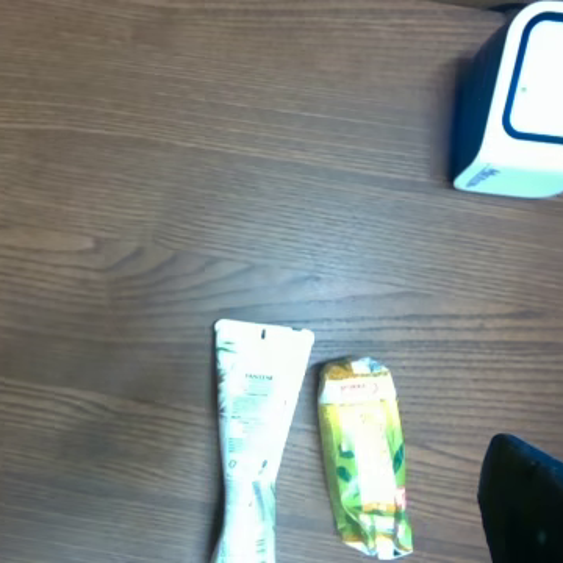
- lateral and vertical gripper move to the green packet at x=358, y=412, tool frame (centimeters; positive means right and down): (11.0, 17.3)
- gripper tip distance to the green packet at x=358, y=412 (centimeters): 29.9
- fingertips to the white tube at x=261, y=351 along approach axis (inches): 10.3
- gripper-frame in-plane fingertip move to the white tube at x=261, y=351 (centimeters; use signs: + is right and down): (4.2, 14.8)
